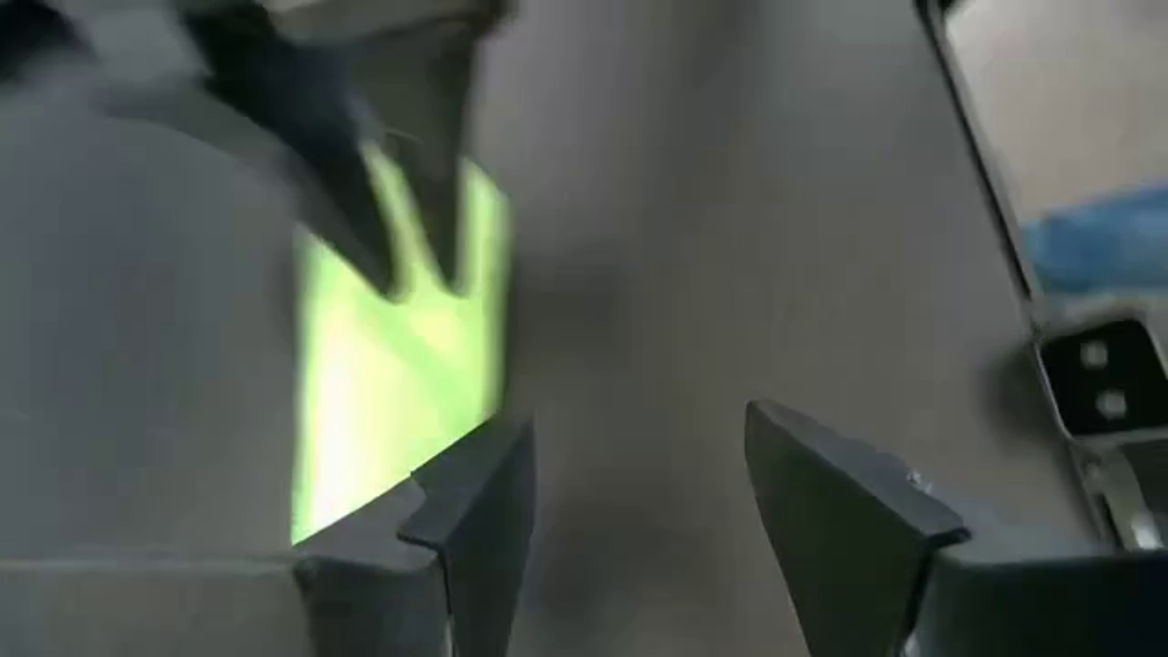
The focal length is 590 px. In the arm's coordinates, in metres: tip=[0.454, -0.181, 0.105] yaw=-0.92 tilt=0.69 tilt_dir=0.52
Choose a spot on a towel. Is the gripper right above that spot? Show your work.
Towel: at (393, 365)
Spot straight below the gripper: (587, 487)
Error right in the picture ≈ -0.069 m
Error up in the picture ≈ 0.039 m
Picture right, in the arm's axes = (cos(yaw), sin(yaw)) = (cos(-0.92), sin(-0.92)) = (0.606, -0.796)
Picture up, in the arm's axes = (-sin(yaw), cos(yaw)) = (0.796, 0.606)
Move = error right × picture right + error up × picture up = -0.069 × (0.606, -0.796) + 0.039 × (0.796, 0.606) = (-0.011, 0.079) m
New position = tip + move = (0.454, -0.181) + (-0.011, 0.079) = (0.443, -0.102) m
Distance to move = √((-0.011)² + 0.079²) = 0.080 m
Lined up (within 0.02 m)? 0.080 ≥ 0.02, so no
